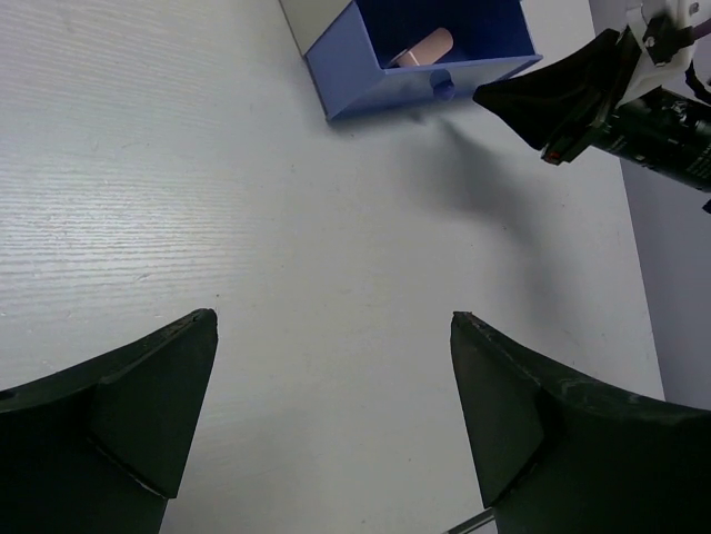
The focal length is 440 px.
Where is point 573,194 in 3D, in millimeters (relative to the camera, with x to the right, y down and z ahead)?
(300, -102, 573)

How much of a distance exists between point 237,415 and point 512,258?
1.100 feet

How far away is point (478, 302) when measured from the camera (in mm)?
432

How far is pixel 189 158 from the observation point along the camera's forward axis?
0.292 metres

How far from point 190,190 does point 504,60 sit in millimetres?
294

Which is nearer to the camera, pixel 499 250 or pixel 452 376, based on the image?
pixel 452 376

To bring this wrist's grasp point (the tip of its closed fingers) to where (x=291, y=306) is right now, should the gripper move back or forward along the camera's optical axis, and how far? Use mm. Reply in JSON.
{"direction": "forward", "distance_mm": 167}

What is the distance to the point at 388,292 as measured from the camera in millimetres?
370

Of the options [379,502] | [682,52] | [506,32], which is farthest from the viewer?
[506,32]

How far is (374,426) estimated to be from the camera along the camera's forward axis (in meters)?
0.341

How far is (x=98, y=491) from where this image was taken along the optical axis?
0.081 m

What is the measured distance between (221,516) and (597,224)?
1.895 ft

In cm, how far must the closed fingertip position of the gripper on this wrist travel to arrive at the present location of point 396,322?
22.7

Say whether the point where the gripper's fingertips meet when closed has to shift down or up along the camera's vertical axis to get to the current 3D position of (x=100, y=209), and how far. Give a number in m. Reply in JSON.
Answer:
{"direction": "up", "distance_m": 0.053}

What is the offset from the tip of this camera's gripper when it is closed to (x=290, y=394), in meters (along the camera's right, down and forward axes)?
(-0.034, 0.069, 0.156)

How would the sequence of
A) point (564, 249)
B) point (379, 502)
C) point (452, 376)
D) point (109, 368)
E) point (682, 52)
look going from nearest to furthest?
1. point (109, 368)
2. point (682, 52)
3. point (379, 502)
4. point (452, 376)
5. point (564, 249)

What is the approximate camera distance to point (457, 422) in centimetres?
39.2

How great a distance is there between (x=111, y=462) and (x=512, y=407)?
82mm

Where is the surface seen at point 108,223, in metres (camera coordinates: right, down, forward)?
(-0.142, -0.029, 0.258)

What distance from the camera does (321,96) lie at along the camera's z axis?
1.180 feet

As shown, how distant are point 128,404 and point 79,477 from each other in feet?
0.058

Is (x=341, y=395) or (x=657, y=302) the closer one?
(x=341, y=395)

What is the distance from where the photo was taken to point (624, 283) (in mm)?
617

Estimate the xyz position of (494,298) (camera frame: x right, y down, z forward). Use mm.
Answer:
(152, 28, 447)

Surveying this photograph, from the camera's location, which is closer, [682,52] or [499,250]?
[682,52]

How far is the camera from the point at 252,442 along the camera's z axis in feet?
0.936

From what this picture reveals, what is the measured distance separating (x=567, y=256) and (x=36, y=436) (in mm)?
575
